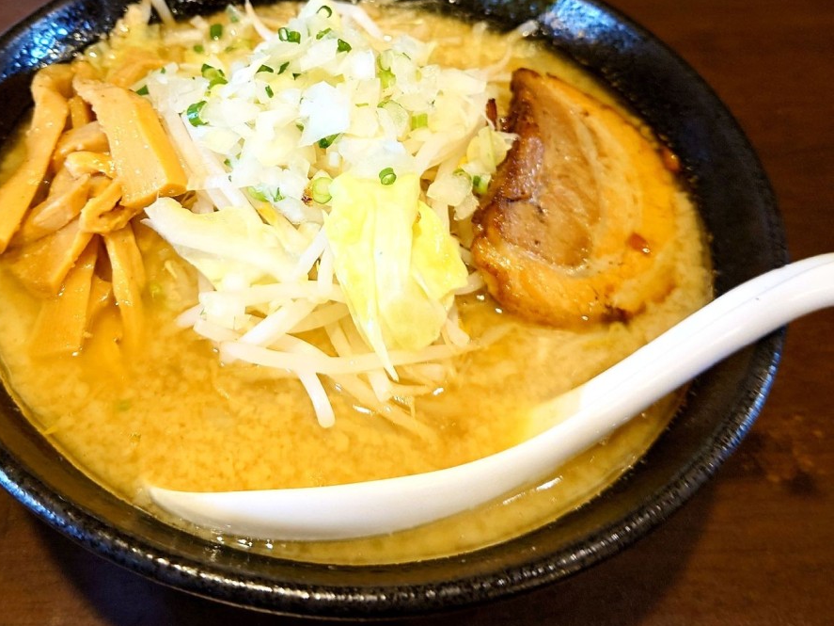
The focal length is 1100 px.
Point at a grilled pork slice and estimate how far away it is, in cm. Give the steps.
Pixel: (574, 211)
Opposite edges: (558, 79), (588, 320)
Apparent span = √((588 - 558)² + (320 - 79)²) = 243 px
Real span ≈ 6.0 cm
Depth = focal length · real span / apparent span = 1100 · 6.0 / 243 = 27.2 cm
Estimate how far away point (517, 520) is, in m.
0.23
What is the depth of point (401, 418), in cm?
25.0
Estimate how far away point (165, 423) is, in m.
0.25
